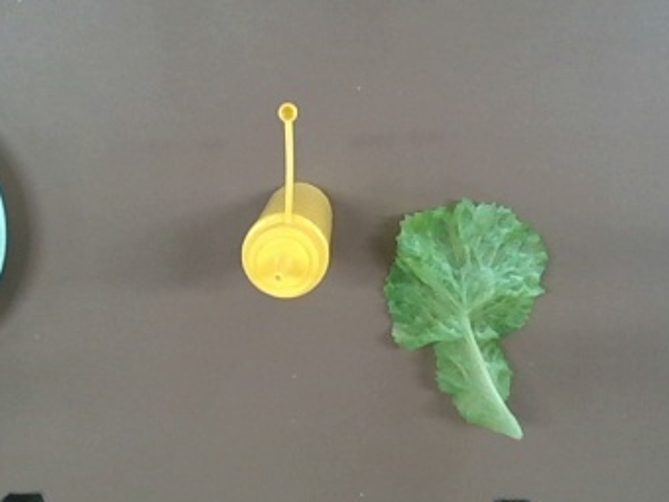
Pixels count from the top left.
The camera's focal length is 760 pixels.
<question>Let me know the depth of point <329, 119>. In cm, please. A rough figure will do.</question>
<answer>That's 54 cm.</answer>
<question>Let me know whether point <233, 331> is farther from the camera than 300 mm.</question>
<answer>yes</answer>
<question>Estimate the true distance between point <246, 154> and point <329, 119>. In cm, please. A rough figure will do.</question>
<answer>Somewhere around 6 cm.</answer>
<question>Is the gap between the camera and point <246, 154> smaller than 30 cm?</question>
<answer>no</answer>
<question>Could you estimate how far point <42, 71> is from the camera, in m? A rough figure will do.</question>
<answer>I'd estimate 0.53 m.</answer>
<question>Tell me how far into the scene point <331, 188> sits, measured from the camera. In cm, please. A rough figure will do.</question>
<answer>Approximately 55 cm.</answer>
